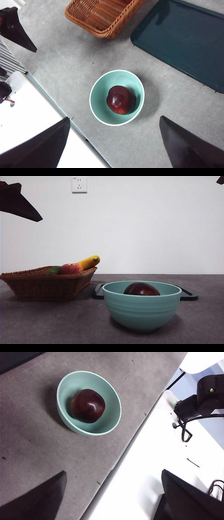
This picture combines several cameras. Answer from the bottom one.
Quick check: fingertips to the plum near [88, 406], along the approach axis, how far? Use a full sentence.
In the gripper's forward direction, the gap from the tips to the plum near [88, 406] measures 16.6 cm.

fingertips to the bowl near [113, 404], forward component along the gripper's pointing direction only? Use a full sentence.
The approach depth from the fingertips to the bowl near [113, 404] is about 21.5 cm.

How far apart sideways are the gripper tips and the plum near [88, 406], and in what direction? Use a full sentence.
The horizontal offset in the image from the tool tip to the plum near [88, 406] is 4.6 cm left.

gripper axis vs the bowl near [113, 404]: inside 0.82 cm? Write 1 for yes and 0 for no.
0

